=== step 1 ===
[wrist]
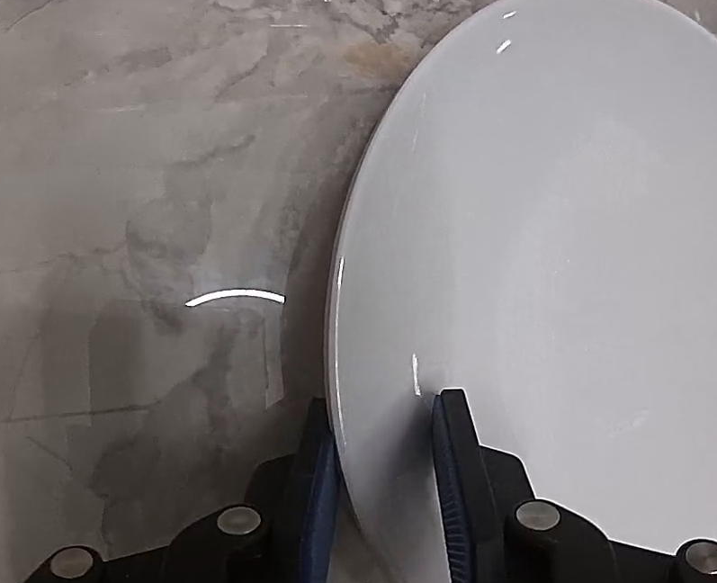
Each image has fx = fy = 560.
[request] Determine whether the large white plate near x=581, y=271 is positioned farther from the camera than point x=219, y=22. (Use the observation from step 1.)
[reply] Yes.
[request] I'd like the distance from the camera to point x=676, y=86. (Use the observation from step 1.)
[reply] 17.4 centimeters.
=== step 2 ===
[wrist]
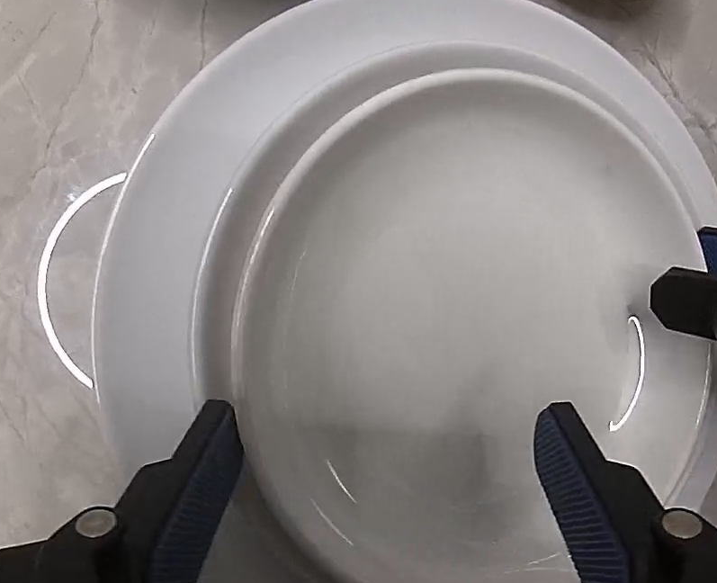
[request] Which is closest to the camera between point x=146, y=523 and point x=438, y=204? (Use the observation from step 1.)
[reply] Point x=146, y=523.
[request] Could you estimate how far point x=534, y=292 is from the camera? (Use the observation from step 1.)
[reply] 15.2 centimeters.
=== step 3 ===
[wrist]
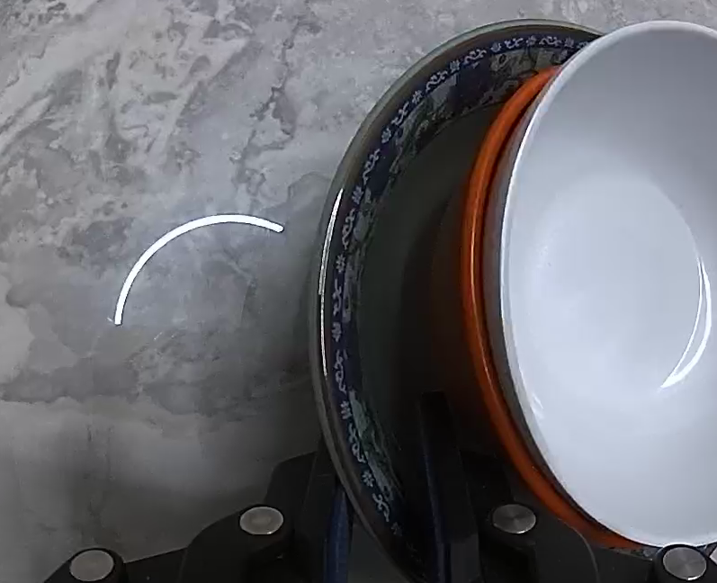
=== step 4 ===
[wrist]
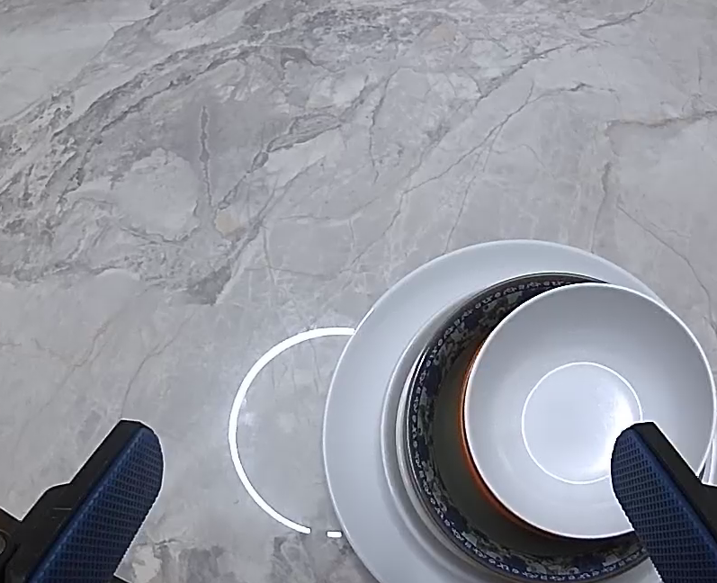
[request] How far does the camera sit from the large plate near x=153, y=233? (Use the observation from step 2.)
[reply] 13.8 centimeters.
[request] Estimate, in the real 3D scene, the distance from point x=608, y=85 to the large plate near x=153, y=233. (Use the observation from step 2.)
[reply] 15.6 centimeters.
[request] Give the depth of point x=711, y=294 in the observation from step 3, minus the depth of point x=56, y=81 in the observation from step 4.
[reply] -30.5 centimeters.
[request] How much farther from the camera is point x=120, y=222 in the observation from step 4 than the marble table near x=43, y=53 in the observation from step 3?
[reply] 23.1 centimeters.
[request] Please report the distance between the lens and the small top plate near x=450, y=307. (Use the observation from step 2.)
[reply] 15.3 centimeters.
